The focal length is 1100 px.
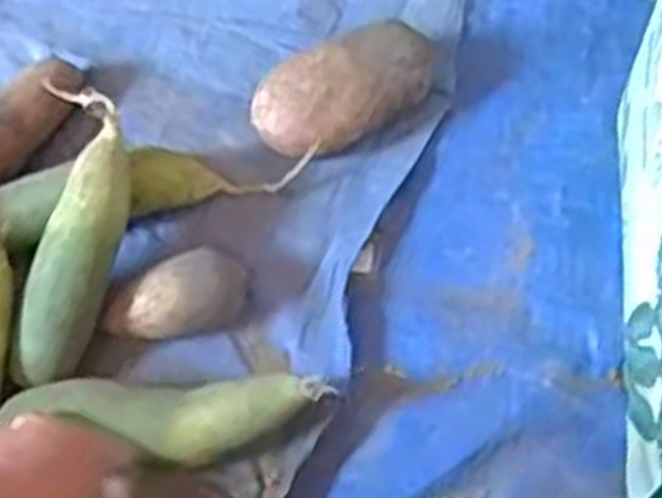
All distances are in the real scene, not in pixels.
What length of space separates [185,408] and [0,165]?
9.95 inches

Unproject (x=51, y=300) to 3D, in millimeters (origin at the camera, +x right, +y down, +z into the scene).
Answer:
(-194, 36, 750)

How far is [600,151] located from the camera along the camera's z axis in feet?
2.840

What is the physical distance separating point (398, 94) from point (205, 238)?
18.3 centimetres

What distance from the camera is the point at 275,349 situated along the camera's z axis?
804mm

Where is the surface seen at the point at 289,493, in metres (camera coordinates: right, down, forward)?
(-0.029, 0.168, 0.746)

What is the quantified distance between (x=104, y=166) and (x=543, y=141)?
34.5 cm

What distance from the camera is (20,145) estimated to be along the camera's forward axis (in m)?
0.843

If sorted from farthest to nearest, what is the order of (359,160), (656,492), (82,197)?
(359,160)
(82,197)
(656,492)

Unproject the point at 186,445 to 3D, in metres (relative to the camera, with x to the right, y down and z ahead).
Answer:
(-0.097, 0.131, 0.725)

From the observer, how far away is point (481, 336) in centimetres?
80.1

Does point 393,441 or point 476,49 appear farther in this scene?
point 476,49

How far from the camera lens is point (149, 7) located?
941mm

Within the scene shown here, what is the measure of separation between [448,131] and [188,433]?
1.074 feet

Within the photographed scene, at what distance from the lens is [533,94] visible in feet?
2.948

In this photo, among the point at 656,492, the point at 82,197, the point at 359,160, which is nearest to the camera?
the point at 656,492

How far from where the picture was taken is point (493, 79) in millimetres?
905

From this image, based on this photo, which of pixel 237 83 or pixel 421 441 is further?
pixel 237 83

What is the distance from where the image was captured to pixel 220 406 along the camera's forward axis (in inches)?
28.80

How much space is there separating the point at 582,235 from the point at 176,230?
30.9 cm

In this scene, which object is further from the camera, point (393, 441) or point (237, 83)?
point (237, 83)

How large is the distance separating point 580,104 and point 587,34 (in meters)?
0.066

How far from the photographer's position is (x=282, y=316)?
811 millimetres
